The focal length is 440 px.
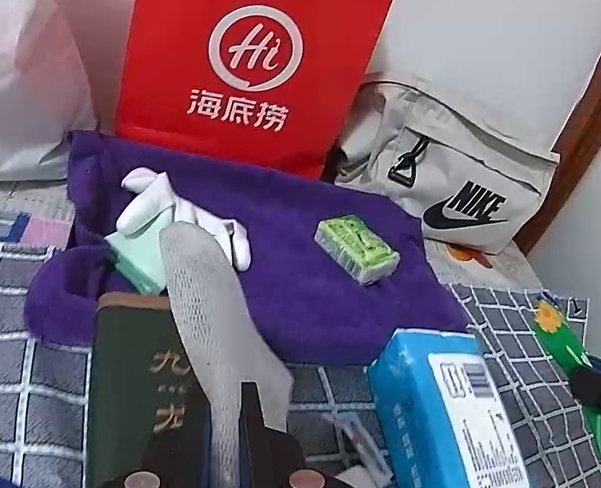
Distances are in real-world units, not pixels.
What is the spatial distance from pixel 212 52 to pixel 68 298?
25.2cm

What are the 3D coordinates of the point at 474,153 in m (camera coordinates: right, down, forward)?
(0.216, -0.111, 0.508)

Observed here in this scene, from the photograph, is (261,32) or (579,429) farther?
(579,429)

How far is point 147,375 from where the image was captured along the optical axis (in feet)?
0.668

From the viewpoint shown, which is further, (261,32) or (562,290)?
(562,290)

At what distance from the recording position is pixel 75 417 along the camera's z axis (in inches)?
8.92

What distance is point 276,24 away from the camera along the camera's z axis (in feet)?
1.199

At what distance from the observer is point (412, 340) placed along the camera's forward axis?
312mm

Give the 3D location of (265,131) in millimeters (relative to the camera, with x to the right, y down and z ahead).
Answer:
(-33, -113, 436)

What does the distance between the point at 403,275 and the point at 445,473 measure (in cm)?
22.3

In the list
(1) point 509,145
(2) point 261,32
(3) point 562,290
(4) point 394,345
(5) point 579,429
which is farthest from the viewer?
(3) point 562,290

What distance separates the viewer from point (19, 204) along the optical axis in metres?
0.331

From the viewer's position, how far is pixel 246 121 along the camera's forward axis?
1.396 ft

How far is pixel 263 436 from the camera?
0.296 ft

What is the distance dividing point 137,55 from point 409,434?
1.251 feet

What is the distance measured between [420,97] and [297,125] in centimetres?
15.1

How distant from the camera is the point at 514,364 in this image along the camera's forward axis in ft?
1.466

